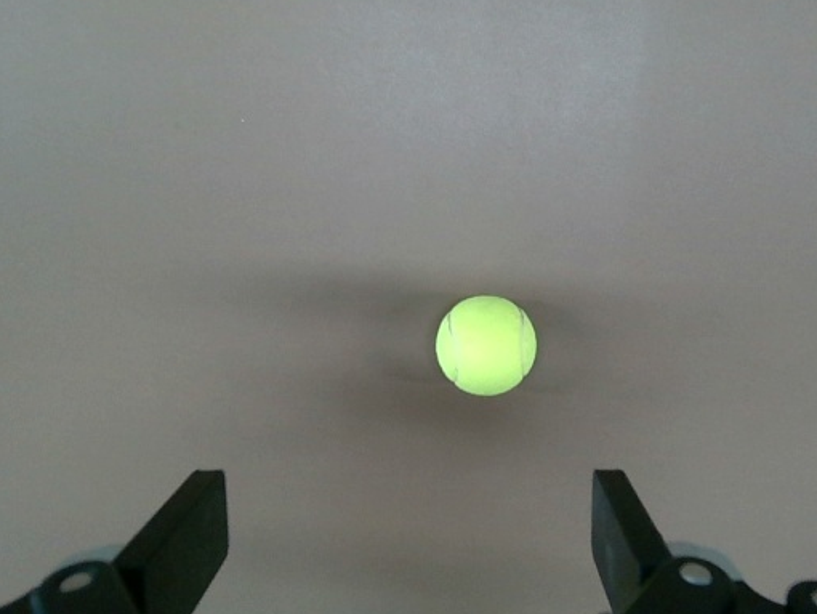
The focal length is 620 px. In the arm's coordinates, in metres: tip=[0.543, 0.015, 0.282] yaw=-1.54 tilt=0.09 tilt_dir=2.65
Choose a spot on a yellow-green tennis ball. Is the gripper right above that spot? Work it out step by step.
Yellow-green tennis ball: at (486, 343)
Where the gripper would land: (452, 272)
Error right in the image ~ 0.022 m
Error up in the image ~ -0.037 m
Image right, in the arm's axes = (cos(yaw), sin(yaw)) = (cos(-1.54), sin(-1.54)) = (0.031, -1.000)
Image up, in the arm's axes = (-sin(yaw), cos(yaw)) = (1.000, 0.031)
Move = error right * image right + error up * image up = 0.022 * (0.031, -1.000) + (-0.037) * (1.000, 0.031) = (-0.036, -0.023) m
Goal = tip + move = (0.543, 0.015) + (-0.036, -0.023) = (0.507, -0.008) m
Length of the move = sqrt((-0.036)**2 + (-0.023)**2) = 0.043 m
Lined up (within 0.02 m)? 0.043 >= 0.02, so no
